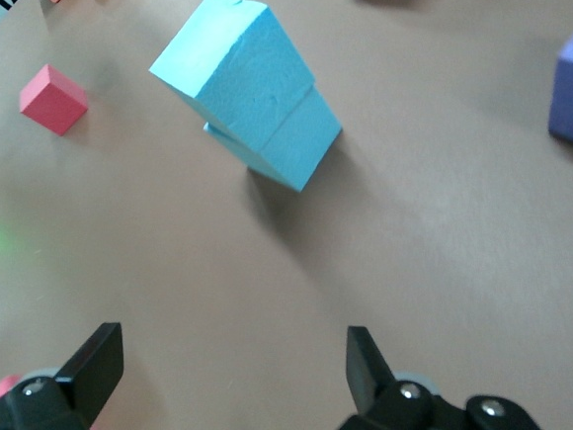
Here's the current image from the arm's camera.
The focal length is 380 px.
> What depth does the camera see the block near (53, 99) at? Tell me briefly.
The block near (53, 99) is at a depth of 52.0cm.
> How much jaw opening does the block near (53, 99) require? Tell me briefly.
The real-world width of the block near (53, 99) is close to 7.9cm.
